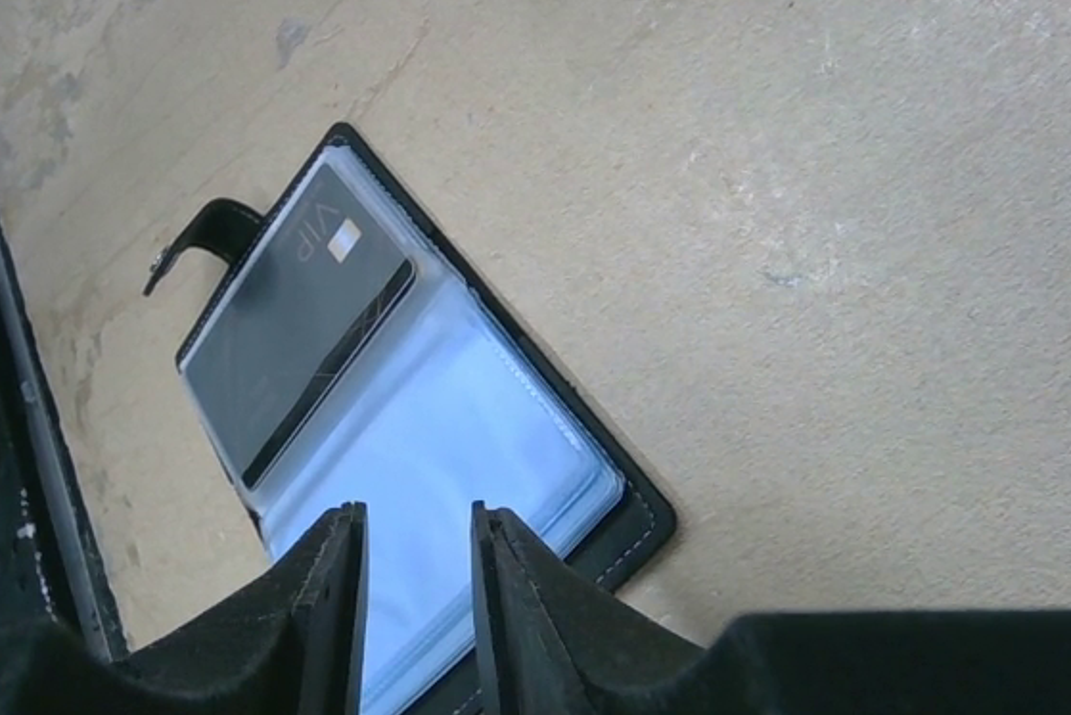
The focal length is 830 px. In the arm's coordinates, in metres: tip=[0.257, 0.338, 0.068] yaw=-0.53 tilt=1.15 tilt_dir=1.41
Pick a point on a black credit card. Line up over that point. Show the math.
Black credit card: pixel (317, 294)
Where the gripper would land: (551, 491)
Offset right in the picture ≈ -0.076 m
Offset up in the picture ≈ 0.057 m
Picture right, in the arm's axes = (cos(yaw), sin(yaw)) = (cos(-0.53), sin(-0.53)) = (0.863, -0.506)
Picture up, in the arm's axes = (-sin(yaw), cos(yaw)) = (0.506, 0.863)
Move = offset right * picture right + offset up * picture up = -0.076 * (0.863, -0.506) + 0.057 * (0.506, 0.863) = (-0.037, 0.088) m
Target = tip + move = (0.257, 0.338) + (-0.037, 0.088) = (0.220, 0.426) m
Length of the move = sqrt((-0.037)^2 + 0.088^2) = 0.095 m
Already lined up (within 0.02 m)? 0.095 >= 0.02, so no
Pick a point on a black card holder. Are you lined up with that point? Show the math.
Black card holder: pixel (227, 227)
Where the gripper would land: (551, 491)
Offset right in the picture ≈ -0.120 m
Offset up in the picture ≈ 0.088 m
Picture right, in the arm's axes = (cos(yaw), sin(yaw)) = (cos(-0.53), sin(-0.53)) = (0.863, -0.506)
Picture up, in the arm's axes = (-sin(yaw), cos(yaw)) = (0.506, 0.863)
Move = offset right * picture right + offset up * picture up = -0.120 * (0.863, -0.506) + 0.088 * (0.506, 0.863) = (-0.059, 0.137) m
Target = tip + move = (0.257, 0.338) + (-0.059, 0.137) = (0.198, 0.475) m
Length of the move = sqrt((-0.059)^2 + 0.137^2) = 0.149 m
Lined up (within 0.02 m)? 0.149 >= 0.02, so no
